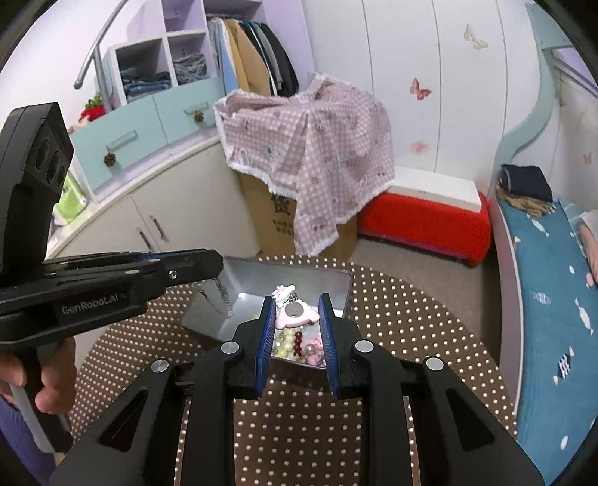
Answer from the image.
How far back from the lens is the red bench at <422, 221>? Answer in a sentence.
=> The camera sees the red bench at <422, 221> at a depth of 1.064 meters.
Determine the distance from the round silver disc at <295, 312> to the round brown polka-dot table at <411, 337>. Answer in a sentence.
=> The vector from the round silver disc at <295, 312> to the round brown polka-dot table at <411, 337> has a length of 0.160 meters.
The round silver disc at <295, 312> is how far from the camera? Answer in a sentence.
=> From the lens, the round silver disc at <295, 312> is about 0.121 meters away.
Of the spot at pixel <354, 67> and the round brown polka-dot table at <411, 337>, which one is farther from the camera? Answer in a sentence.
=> When the round brown polka-dot table at <411, 337> and the spot at pixel <354, 67> are compared by camera distance, the farther is the spot at pixel <354, 67>.
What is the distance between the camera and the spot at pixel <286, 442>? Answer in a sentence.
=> The spot at pixel <286, 442> has a depth from the camera of 0.151 meters.
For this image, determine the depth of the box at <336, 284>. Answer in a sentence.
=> The z-distance from the camera to the box at <336, 284> is 0.219 meters.
